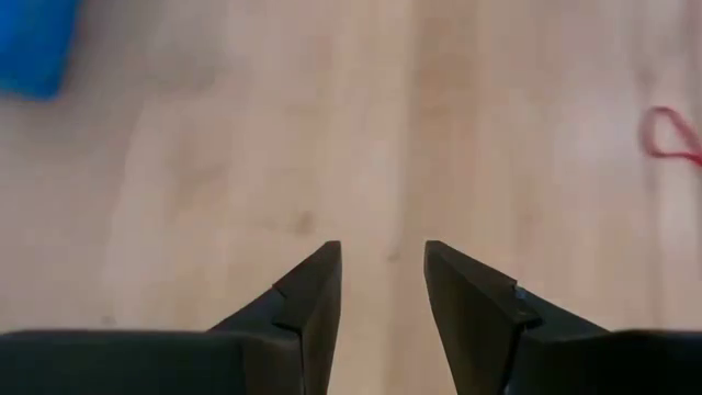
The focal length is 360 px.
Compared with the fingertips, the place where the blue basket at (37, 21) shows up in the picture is higher.
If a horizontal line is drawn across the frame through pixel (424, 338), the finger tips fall above it.
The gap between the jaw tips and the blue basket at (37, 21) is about 6.3 inches.
